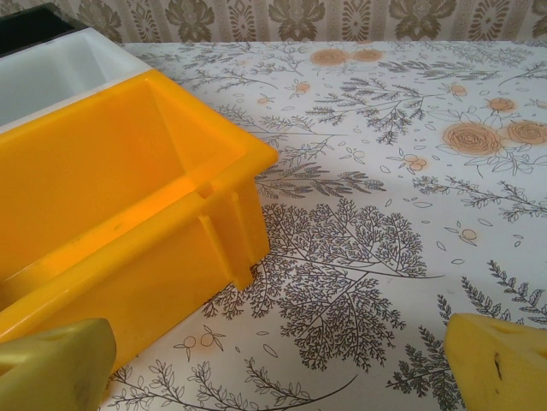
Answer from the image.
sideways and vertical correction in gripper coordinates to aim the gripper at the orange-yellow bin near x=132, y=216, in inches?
It's 3.8 in left and 1.2 in down.
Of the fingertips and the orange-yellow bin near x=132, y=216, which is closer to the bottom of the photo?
The fingertips are nearer the bottom of the photo than the orange-yellow bin near x=132, y=216.
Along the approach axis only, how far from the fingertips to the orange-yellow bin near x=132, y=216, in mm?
About 131 mm, forward only.
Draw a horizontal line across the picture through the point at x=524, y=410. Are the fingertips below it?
No.
